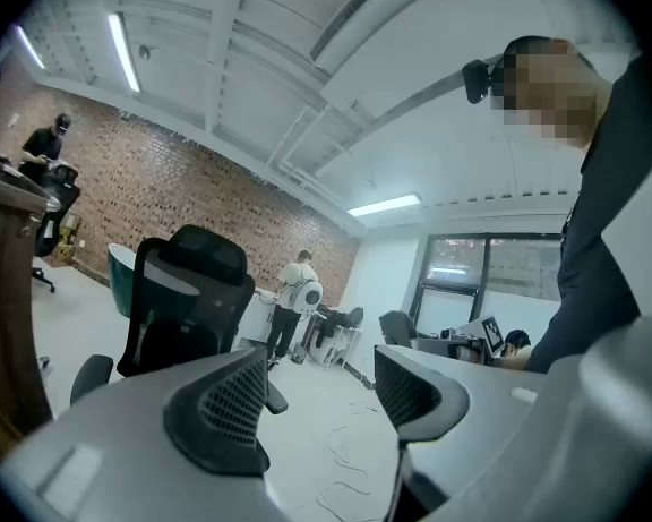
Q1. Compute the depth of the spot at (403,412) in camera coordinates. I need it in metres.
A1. 0.06 m

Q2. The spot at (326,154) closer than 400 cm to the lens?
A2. yes

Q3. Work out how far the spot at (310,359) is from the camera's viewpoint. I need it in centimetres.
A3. 266 cm

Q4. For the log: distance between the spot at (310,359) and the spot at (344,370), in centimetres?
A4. 63 cm

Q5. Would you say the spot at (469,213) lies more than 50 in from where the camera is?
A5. yes

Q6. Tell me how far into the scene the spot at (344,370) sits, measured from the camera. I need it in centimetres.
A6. 264 cm

